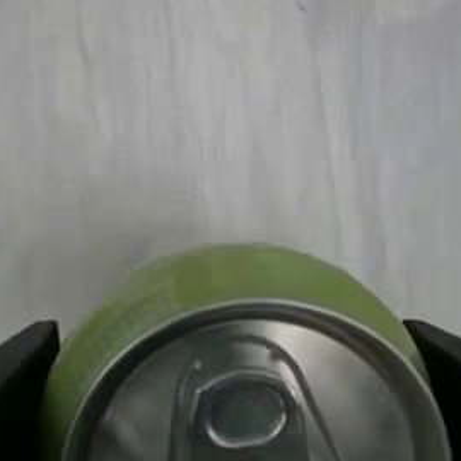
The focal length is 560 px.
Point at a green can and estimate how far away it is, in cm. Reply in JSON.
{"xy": [239, 403], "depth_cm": 7.9}
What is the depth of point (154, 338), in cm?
7.9
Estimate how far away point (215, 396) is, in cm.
7.9
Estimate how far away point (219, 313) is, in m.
0.079
